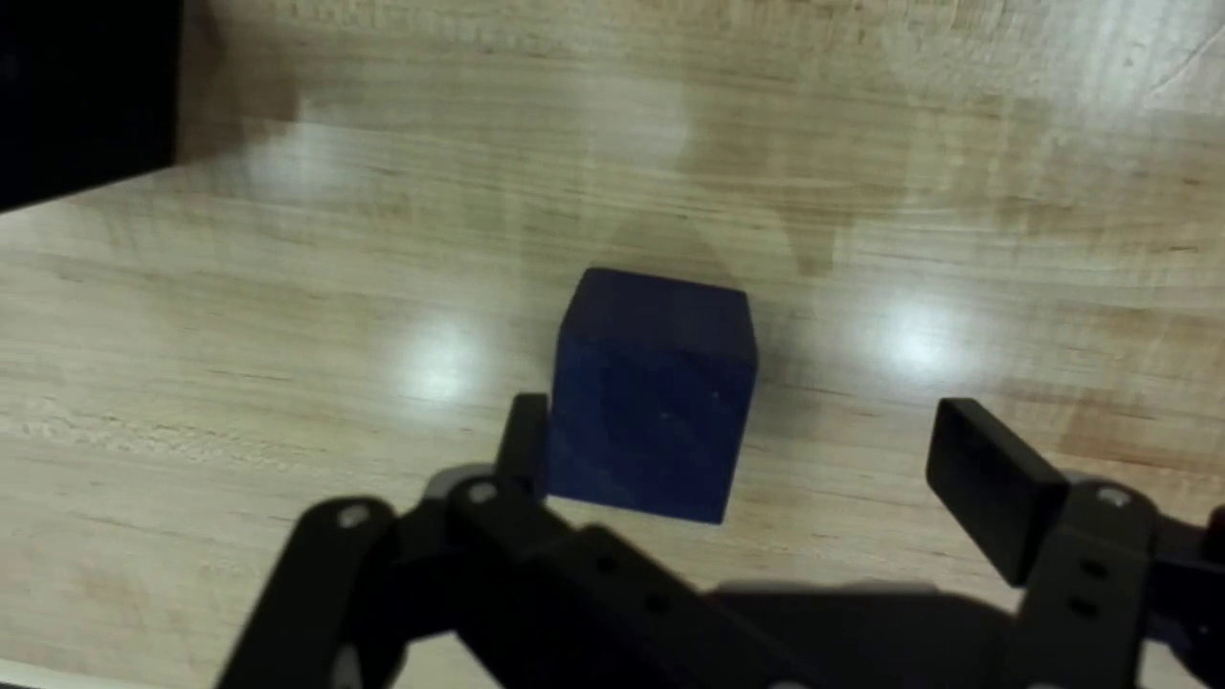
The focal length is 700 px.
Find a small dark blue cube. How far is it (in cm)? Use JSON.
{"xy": [654, 422], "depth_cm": 17.5}
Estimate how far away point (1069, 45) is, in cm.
17.5
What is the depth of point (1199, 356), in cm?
20.3
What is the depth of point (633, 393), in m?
0.173
